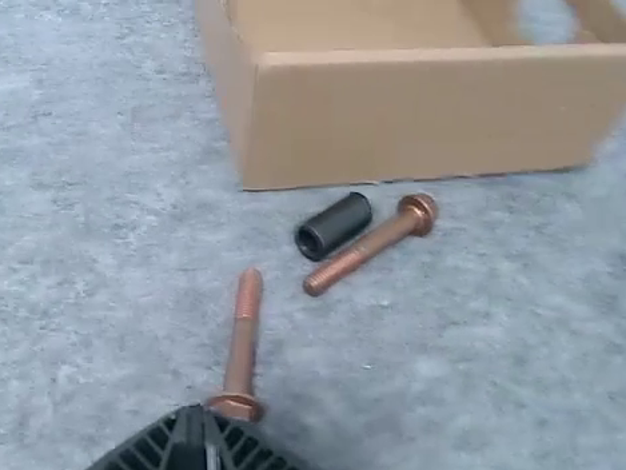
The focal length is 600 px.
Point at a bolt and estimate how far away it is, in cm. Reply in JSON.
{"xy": [243, 341], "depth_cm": 22.6}
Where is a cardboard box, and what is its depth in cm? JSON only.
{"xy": [417, 112], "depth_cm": 26.5}
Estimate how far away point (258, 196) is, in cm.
28.7
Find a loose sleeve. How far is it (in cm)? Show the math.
Location: (333, 224)
Endpoints: (300, 249), (370, 203)
Span in the image = sqrt((370 - 300)**2 + (249 - 203)**2) = 84 px
Actual span ~ 3.7 cm
Depth = focal length * actual span / span in the image = 600 * 3.7 / 84 = 26.4 cm
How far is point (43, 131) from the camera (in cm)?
29.9
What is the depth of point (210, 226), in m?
0.273
